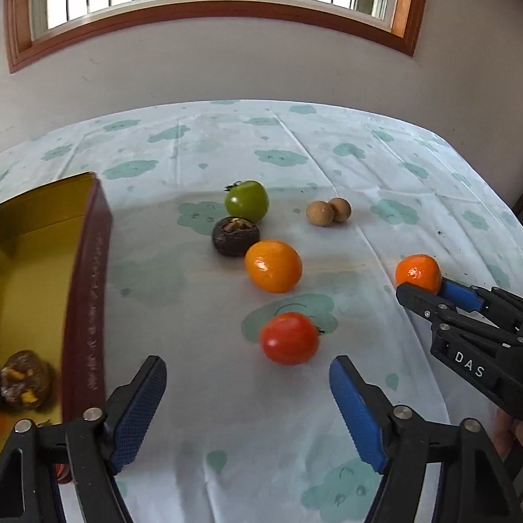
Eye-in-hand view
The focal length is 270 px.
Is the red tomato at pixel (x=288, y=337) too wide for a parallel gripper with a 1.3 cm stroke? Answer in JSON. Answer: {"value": true}
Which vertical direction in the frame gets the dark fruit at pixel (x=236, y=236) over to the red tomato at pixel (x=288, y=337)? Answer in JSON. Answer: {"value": "down"}
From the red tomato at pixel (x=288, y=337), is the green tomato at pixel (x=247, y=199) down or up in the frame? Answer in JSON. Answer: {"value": "up"}
